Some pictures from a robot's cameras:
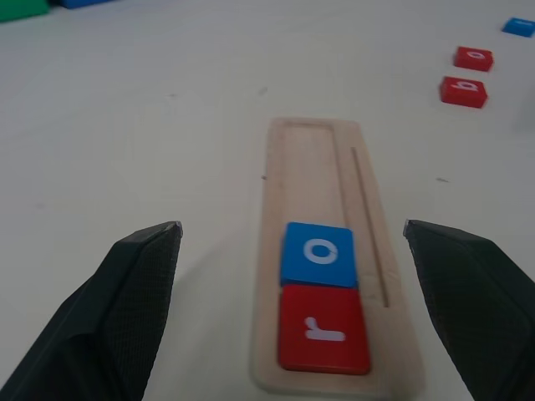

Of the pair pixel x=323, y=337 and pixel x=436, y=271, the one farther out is pixel x=323, y=337.
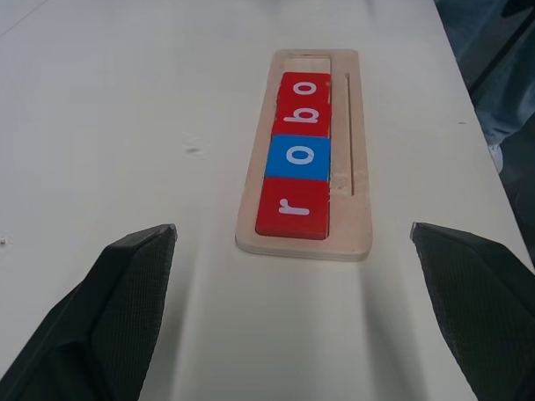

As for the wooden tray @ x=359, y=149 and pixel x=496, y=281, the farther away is the wooden tray @ x=359, y=149.
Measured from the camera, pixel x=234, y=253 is 16 cm away.
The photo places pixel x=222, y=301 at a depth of 15 cm.
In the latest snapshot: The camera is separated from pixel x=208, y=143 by 21 cm.
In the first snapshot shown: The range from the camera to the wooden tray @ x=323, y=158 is 19 cm.
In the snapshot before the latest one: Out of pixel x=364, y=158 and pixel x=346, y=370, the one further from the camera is pixel x=364, y=158.
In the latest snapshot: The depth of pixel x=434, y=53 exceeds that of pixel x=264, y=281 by 10 cm.
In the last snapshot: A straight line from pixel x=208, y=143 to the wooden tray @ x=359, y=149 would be 9 cm long.
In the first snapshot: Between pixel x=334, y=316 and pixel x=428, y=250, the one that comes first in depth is pixel x=428, y=250.
